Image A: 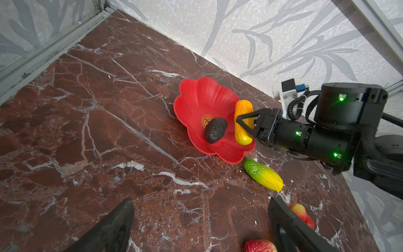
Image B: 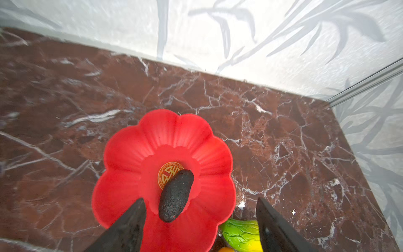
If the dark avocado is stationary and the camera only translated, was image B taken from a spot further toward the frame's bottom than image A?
no
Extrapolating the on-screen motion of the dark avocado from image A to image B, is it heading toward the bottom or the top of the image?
the bottom
